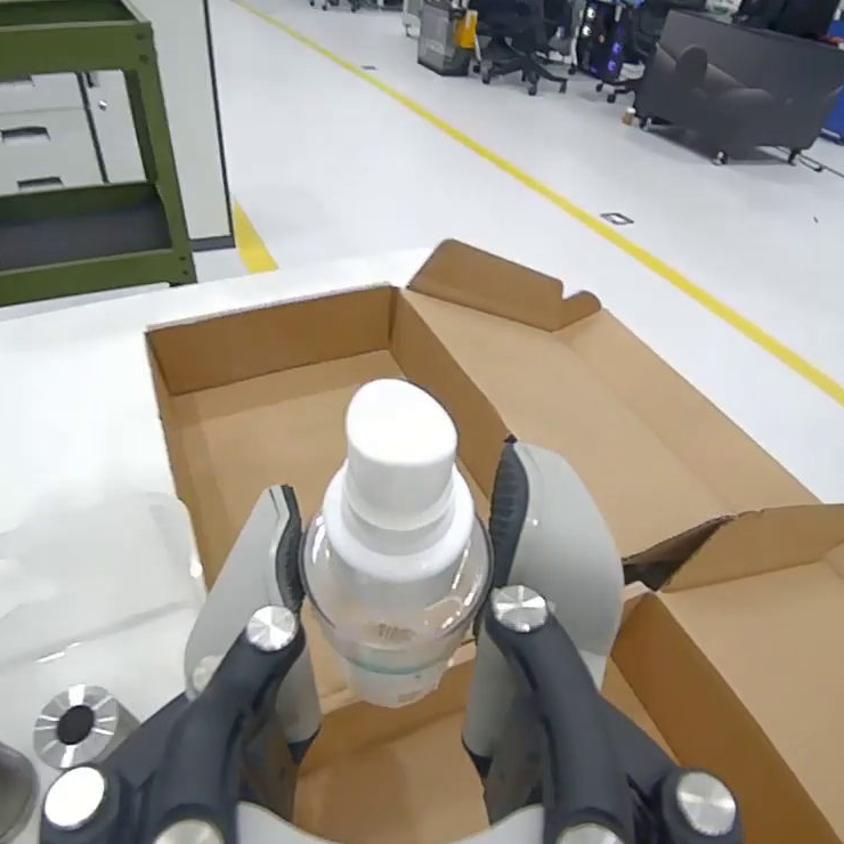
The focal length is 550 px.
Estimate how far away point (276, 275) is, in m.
0.602
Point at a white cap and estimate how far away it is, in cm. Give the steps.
Location: (400, 433)
Edges: (399, 532), (402, 380)
Apparent span = √((402 − 399)² + (532 − 380)²) = 152 px
Physical span ≈ 2.4 cm
Distance from the camera = focal length × physical span ÷ apparent span = 550 × 2.4 ÷ 152 = 8.7 cm
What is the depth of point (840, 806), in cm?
22.6
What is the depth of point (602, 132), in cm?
329.9
